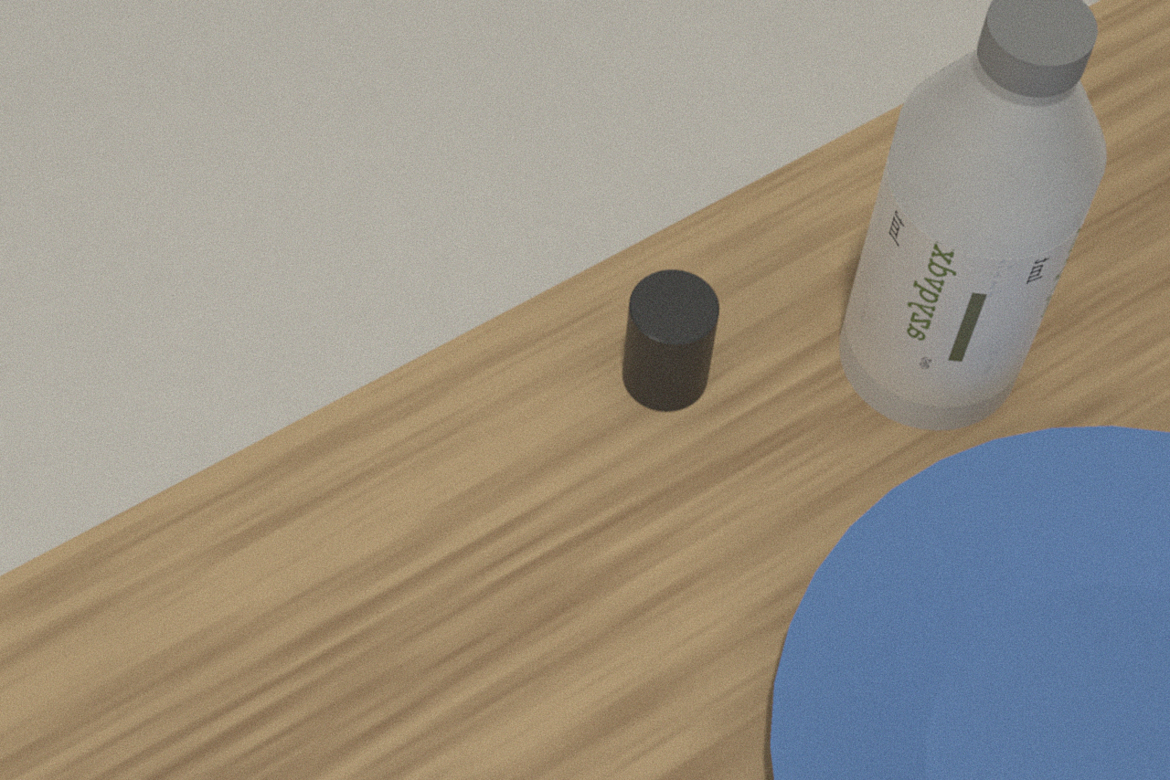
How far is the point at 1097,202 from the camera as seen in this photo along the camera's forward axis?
70.4cm

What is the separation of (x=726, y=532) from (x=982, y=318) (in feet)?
0.352

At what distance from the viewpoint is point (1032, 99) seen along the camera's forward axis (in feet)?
1.750

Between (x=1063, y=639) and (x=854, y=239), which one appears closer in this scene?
(x=1063, y=639)

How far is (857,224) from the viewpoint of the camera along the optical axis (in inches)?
27.37

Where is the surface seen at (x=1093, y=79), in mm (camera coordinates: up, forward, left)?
(117, 735, -192)

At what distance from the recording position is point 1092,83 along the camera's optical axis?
73.4 cm

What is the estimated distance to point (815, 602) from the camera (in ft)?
1.948

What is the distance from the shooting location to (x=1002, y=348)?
612mm

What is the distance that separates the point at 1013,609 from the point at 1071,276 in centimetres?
13.7

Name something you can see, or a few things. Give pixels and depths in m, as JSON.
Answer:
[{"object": "bottle", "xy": [975, 219], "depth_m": 0.554}]

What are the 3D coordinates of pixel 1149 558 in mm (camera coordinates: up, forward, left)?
(-54, 621, -180)

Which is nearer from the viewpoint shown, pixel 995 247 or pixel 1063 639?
pixel 995 247

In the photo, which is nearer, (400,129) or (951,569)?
(951,569)

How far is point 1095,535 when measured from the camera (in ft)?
2.041

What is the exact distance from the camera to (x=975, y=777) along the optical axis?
0.583m

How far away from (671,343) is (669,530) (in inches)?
2.40

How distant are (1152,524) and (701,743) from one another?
0.163 m
